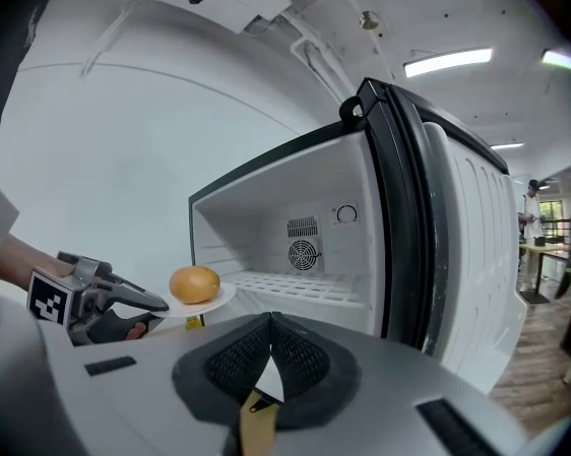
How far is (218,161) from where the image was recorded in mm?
753

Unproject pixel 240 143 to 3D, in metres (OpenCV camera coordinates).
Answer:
(-0.274, -0.530, 0.869)

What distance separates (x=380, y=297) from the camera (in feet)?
0.431

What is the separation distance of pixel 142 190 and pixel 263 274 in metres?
0.597

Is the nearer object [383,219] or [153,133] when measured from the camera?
[383,219]

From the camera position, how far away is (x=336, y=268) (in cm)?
34.7

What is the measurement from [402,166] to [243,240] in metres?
0.413

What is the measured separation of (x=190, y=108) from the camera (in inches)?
24.89

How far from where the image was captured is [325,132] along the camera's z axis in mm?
157

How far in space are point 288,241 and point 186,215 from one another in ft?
1.628

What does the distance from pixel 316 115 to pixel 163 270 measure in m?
2.325

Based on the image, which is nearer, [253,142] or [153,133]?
[153,133]

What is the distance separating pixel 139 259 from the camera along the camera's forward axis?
0.442m

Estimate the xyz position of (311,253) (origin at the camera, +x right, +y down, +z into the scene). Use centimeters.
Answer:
(6.6, 6.4, 38.2)

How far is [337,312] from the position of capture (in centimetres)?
18.4

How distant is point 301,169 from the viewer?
0.204 metres

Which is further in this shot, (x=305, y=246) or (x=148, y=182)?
(x=148, y=182)
